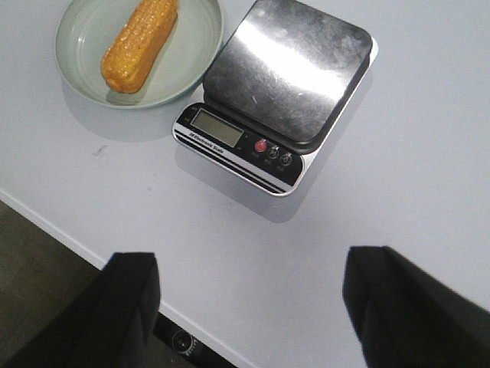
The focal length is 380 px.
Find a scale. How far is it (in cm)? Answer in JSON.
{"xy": [272, 95], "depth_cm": 37.7}
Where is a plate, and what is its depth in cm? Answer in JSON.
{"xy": [90, 23], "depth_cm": 46.3}
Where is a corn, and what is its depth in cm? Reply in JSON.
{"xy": [126, 64], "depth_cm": 40.1}
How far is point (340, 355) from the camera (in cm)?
33.4
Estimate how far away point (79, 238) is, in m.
0.39
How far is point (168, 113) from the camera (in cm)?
42.8
